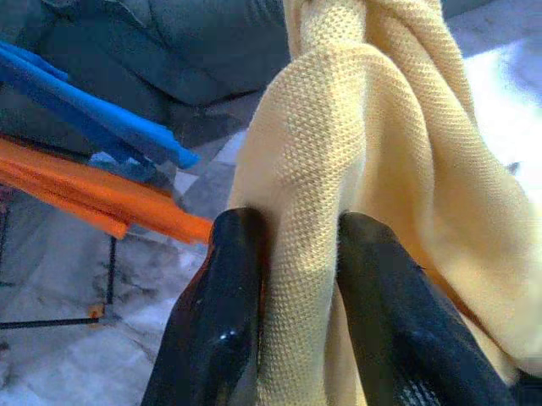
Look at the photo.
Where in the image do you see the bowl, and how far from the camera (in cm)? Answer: I can't answer that: there isn't a bowl in the photo.
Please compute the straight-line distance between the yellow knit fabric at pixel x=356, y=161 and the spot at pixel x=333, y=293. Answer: 3.3 cm.
